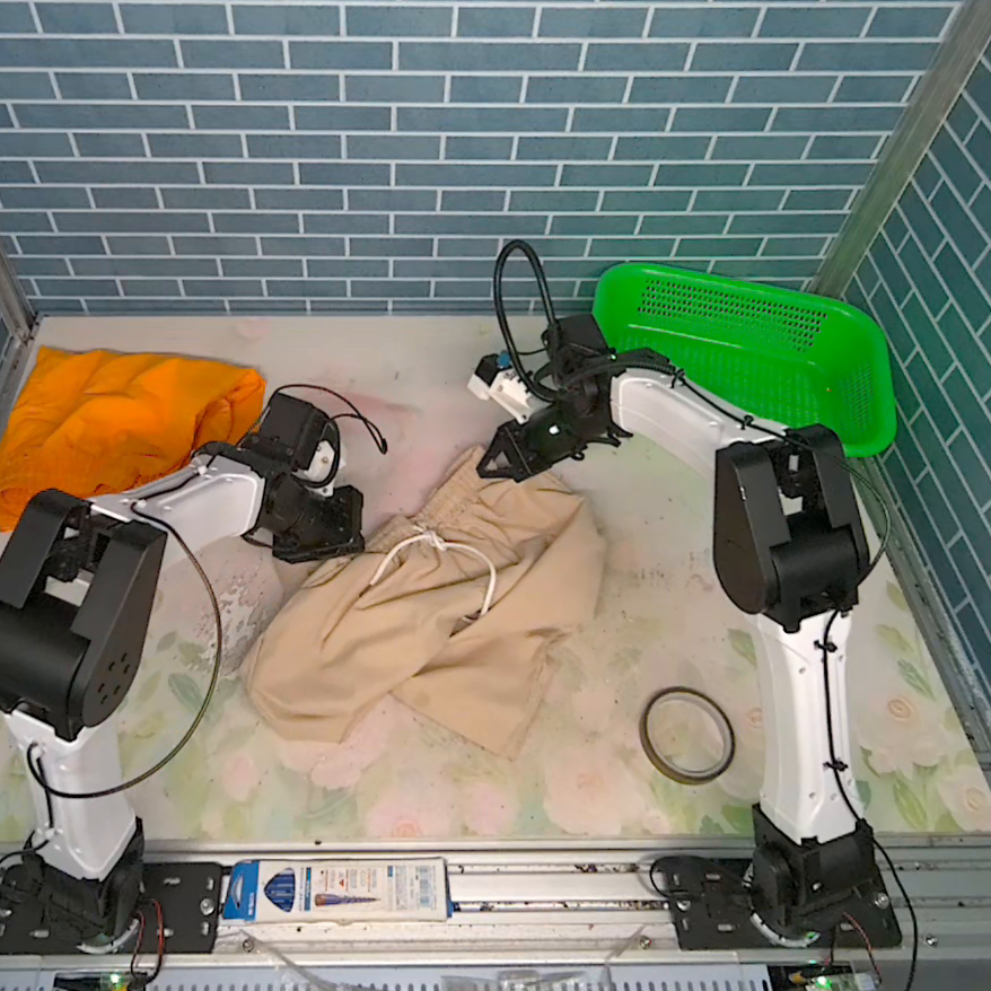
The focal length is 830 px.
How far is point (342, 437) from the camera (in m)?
0.94
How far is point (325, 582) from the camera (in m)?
0.88
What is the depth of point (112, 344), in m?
1.23
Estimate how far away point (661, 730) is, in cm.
85.4
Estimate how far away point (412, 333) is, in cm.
124.1
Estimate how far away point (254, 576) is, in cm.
97.5
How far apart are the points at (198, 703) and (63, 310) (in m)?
0.68
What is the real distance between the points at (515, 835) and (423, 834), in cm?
8.8
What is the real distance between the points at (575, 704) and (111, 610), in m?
0.56
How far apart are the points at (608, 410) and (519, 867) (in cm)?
44.3
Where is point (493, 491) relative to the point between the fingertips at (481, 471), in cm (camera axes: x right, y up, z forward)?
1.3, -2.3, -1.8
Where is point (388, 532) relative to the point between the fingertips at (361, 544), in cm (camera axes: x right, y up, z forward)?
3.2, 1.5, -0.1
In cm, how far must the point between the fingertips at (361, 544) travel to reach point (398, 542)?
5.2
